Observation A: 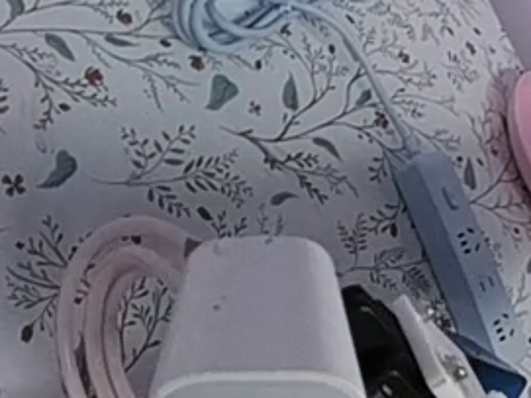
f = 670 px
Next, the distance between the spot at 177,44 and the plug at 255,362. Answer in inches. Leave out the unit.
14.6
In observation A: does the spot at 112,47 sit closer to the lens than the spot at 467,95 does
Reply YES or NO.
YES
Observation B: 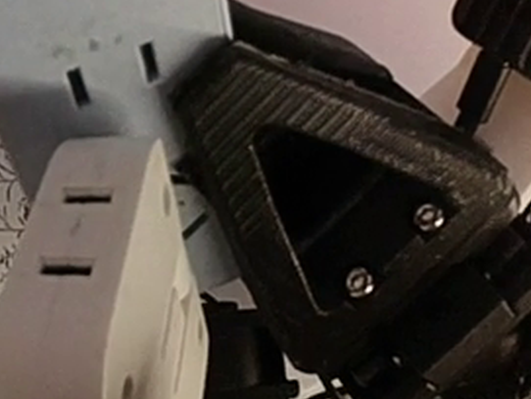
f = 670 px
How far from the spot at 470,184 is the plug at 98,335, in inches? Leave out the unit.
3.6
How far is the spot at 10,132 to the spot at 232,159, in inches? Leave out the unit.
1.5
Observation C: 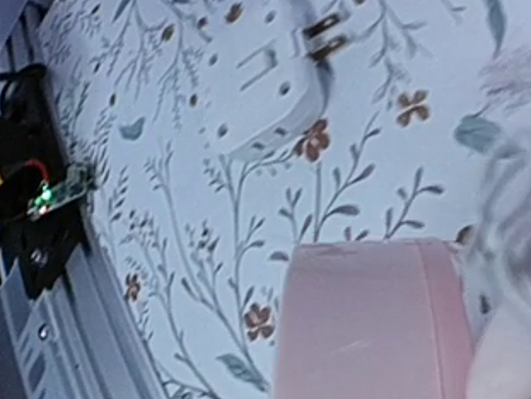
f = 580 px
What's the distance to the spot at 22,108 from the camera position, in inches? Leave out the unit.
17.1
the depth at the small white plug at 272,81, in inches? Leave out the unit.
9.2
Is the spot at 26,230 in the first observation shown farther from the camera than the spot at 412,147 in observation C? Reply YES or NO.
YES
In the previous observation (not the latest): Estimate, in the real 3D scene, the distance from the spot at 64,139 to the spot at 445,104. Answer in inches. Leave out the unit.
4.9
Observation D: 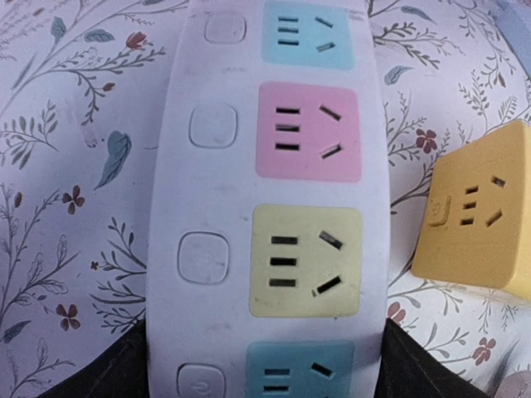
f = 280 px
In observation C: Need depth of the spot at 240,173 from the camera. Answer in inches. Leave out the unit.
10.2
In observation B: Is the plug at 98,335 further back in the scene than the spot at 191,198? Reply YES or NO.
NO
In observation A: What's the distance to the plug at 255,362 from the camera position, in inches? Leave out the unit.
3.0
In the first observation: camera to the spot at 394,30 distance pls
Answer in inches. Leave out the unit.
23.0
